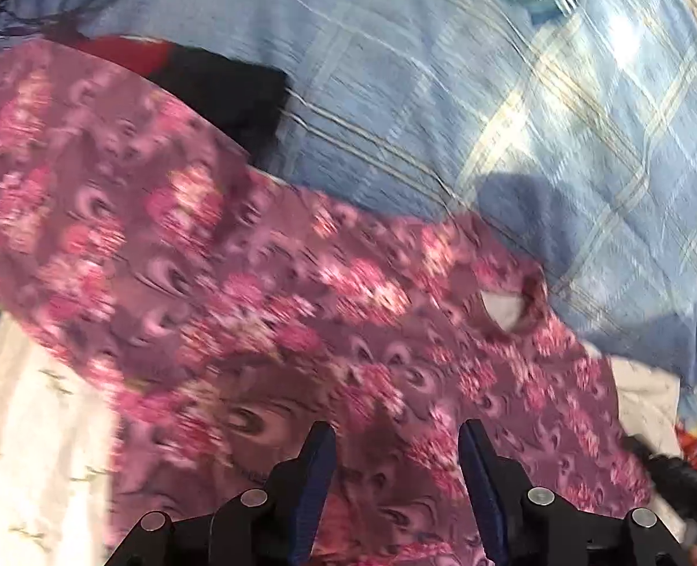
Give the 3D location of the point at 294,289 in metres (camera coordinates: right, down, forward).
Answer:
(-0.031, 0.003, 0.203)

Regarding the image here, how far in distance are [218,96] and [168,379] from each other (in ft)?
0.546

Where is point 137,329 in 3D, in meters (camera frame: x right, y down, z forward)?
(-0.100, 0.018, 0.146)

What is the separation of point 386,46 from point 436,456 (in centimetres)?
26.3

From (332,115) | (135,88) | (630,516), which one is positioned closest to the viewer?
(630,516)

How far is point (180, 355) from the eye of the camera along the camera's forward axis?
0.506 feet

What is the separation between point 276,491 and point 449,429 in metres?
0.139

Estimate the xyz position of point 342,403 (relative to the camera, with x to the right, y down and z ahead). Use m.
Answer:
(-0.004, 0.061, 0.172)

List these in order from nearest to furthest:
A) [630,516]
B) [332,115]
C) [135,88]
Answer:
[630,516] < [135,88] < [332,115]

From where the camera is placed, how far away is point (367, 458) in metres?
0.159

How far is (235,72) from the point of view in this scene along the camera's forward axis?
0.618 ft

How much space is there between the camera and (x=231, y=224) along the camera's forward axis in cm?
20.0

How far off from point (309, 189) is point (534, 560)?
240mm

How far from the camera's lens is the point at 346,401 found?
0.174 meters

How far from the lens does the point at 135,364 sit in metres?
0.140

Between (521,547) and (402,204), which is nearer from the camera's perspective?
(521,547)

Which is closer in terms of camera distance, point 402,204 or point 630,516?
point 630,516

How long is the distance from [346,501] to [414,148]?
23.7 cm

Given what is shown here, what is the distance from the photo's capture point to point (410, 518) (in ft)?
0.479

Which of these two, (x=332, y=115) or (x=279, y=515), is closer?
(x=279, y=515)

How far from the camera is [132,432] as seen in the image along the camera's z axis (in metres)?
0.124

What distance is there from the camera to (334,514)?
136 millimetres

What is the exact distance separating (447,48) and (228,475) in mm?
295
